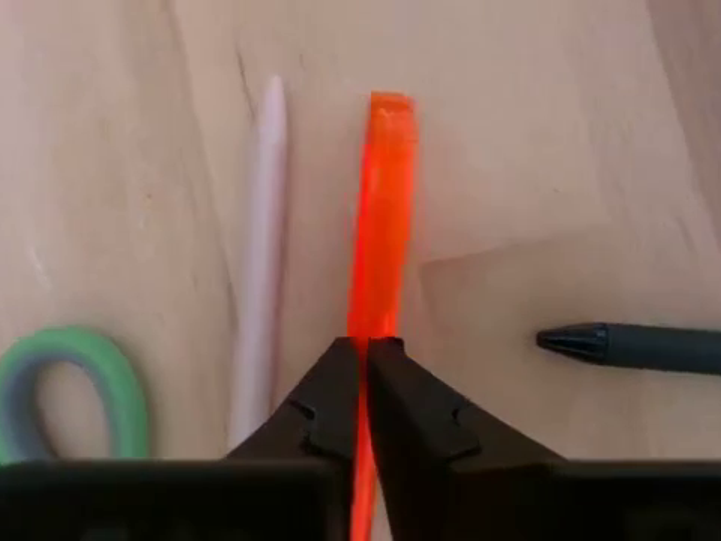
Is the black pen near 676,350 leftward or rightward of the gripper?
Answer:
right
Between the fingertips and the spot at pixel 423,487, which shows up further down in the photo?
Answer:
the spot at pixel 423,487
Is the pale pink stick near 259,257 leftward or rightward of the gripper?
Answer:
left
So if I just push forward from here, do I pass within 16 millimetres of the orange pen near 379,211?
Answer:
nope
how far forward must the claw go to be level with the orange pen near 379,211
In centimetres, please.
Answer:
roughly 1.4 centimetres
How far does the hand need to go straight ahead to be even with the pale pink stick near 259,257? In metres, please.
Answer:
roughly 0.022 metres
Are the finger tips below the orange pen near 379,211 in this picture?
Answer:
yep
